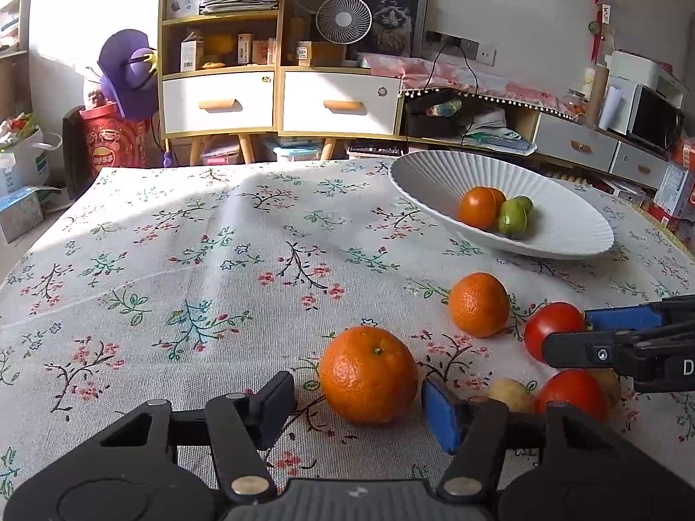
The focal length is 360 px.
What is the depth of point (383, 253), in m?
0.253
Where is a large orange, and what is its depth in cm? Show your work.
Pixel: (369, 373)
Edge pixels: (324, 353), (413, 400)
Size in pixels = √((413 - 324)² + (400 - 353)²) = 101 px
True size ≈ 4.1 cm
Depth = focal length · true size / size in pixels = 360 · 4.1 / 101 = 14.6 cm
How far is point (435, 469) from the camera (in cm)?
13.4
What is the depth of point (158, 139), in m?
1.042
